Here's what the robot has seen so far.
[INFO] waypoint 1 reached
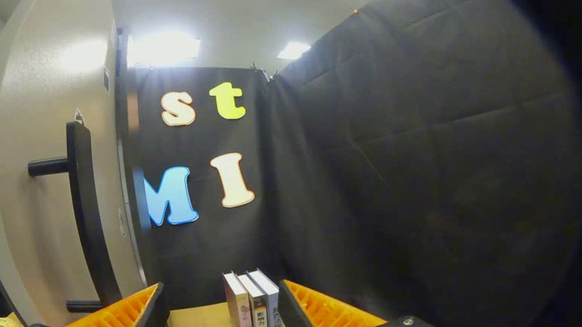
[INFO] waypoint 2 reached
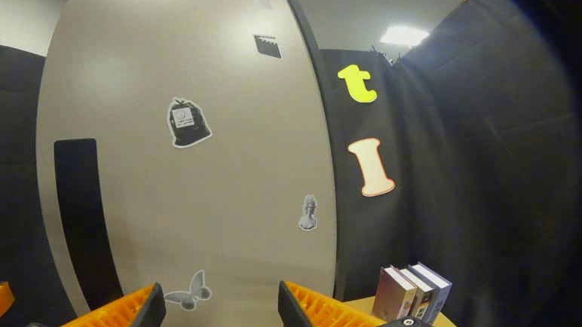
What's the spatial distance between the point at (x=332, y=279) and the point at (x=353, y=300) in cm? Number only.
74.7
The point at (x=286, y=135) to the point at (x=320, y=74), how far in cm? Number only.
13.3
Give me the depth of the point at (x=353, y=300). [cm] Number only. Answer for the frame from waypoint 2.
89.0
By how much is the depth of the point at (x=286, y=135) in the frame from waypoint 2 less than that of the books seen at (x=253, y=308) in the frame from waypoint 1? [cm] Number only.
11.5
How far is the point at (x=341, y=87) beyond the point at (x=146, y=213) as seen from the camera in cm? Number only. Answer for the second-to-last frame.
52.7
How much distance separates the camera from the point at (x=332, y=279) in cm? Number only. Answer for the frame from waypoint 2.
35.2
